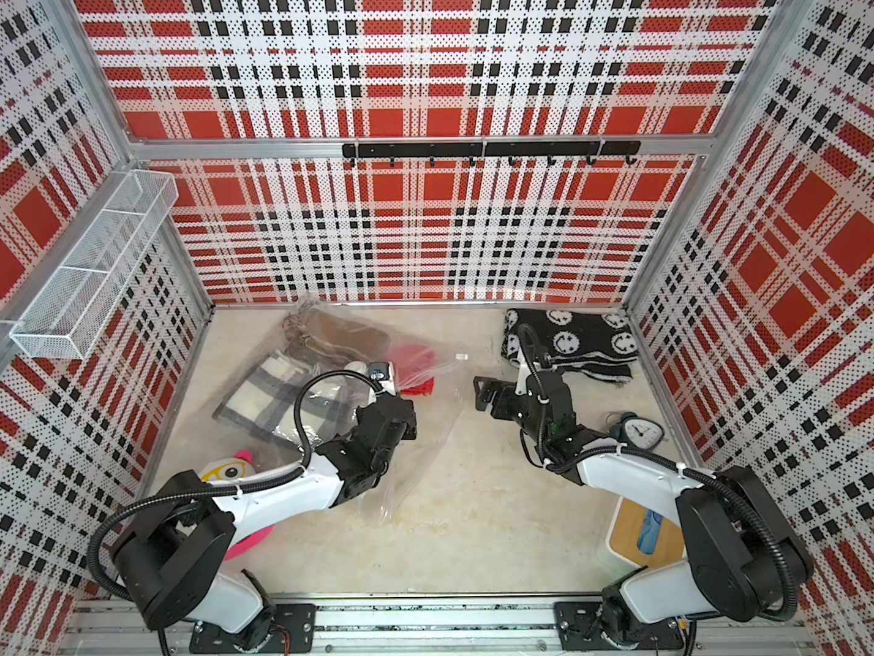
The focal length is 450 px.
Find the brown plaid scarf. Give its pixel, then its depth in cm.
(310, 331), 109.8 cm
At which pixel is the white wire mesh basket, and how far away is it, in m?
(60, 322), 0.693 m
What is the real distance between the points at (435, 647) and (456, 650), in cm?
3.5
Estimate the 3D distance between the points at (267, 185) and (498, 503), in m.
0.836
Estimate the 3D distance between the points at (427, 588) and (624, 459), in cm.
43.0
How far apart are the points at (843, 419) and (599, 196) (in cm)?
61.6
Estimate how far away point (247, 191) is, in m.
1.010
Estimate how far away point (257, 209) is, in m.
1.051
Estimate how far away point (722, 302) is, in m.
0.934
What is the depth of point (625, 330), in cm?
108.9
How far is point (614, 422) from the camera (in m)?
0.979
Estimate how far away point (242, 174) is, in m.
0.976
